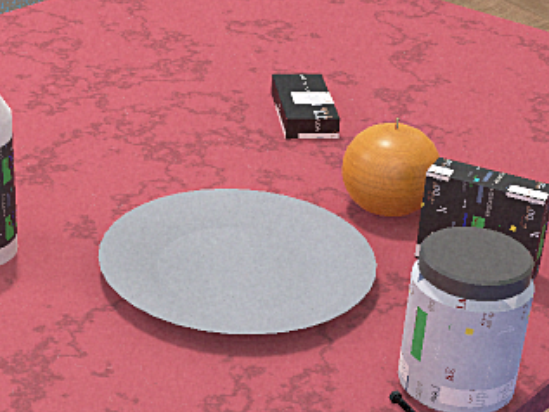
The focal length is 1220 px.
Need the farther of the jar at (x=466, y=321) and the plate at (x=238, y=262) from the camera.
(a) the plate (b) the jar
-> a
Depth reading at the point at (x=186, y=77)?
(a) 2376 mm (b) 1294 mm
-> b
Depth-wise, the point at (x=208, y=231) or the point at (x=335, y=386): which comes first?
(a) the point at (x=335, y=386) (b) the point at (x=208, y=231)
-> a
